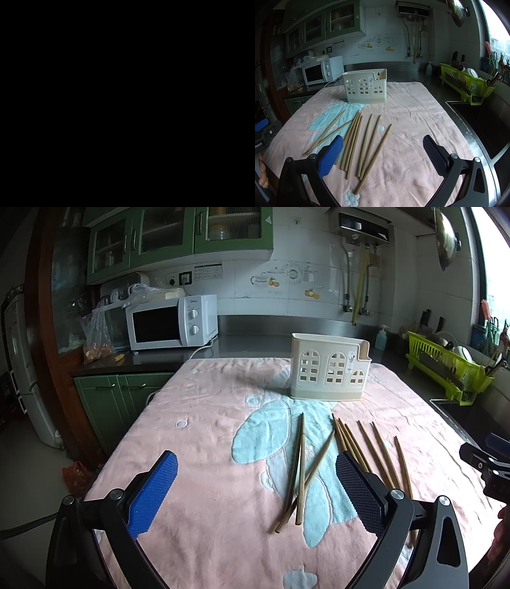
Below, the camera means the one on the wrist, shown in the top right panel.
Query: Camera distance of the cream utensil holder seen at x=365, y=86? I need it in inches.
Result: 16.0 inches
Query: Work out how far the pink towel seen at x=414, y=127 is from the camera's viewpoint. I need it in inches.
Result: 12.0 inches
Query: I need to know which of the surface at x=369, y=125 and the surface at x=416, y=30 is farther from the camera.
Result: the surface at x=416, y=30
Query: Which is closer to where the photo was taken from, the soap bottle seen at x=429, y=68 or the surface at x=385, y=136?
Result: the surface at x=385, y=136
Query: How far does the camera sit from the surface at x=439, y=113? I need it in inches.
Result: 13.9 inches
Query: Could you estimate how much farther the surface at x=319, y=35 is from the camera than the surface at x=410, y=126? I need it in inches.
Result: 13.1 inches
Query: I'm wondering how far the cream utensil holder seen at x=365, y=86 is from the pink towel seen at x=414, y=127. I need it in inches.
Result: 10.1 inches
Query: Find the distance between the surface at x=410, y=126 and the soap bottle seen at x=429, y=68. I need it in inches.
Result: 36.8 inches
